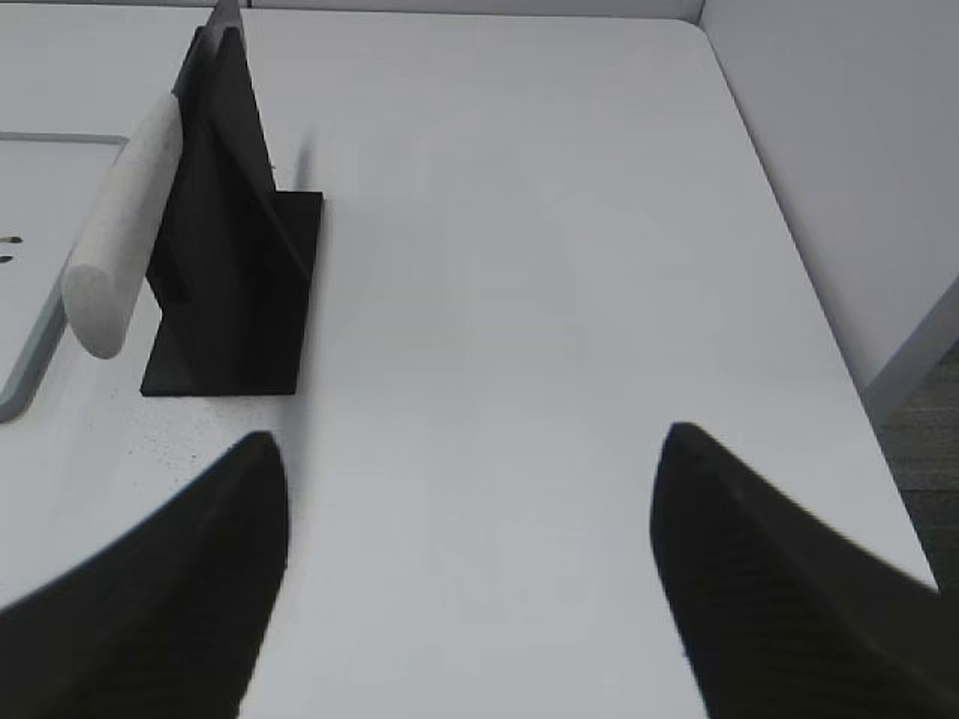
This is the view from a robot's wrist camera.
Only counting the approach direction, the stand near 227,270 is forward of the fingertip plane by 9.9 inches.
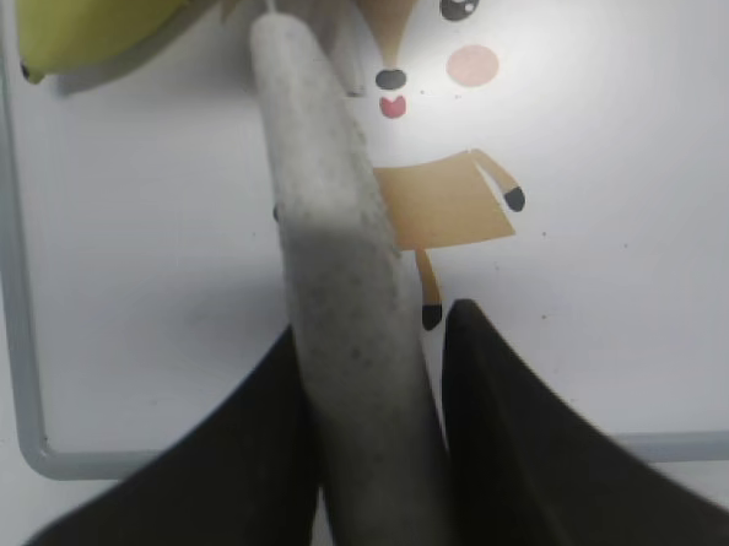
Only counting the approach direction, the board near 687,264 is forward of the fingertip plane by 1.6 inches.
